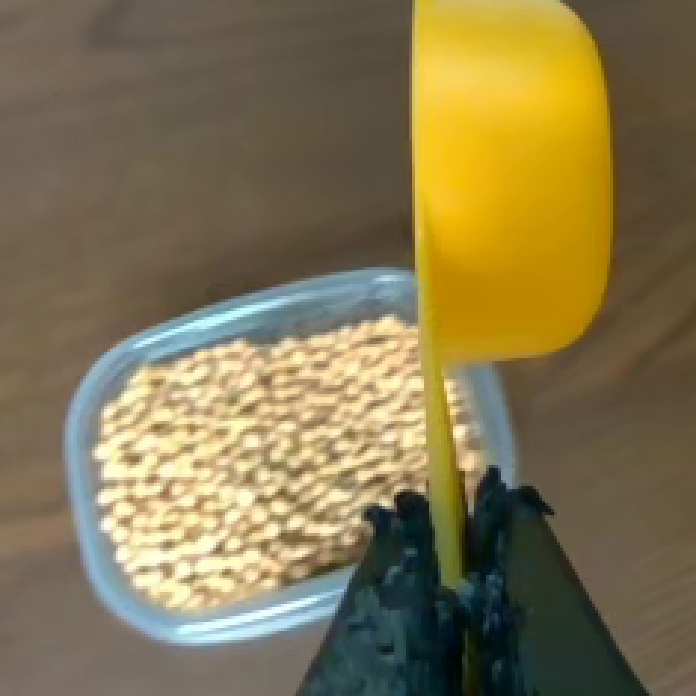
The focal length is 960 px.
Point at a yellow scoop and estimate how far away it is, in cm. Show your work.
Position in the image: (510, 125)
Edge pixels: (419, 284), (605, 284)
Size in the image = 605 - 419 = 186 px
True size ≈ 2.3 cm
Distance from the camera = focal length × true size / size in the image = 960 × 2.3 / 186 = 11.9 cm
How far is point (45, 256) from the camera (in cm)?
46.4
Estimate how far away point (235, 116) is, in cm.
49.5
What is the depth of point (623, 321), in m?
0.46
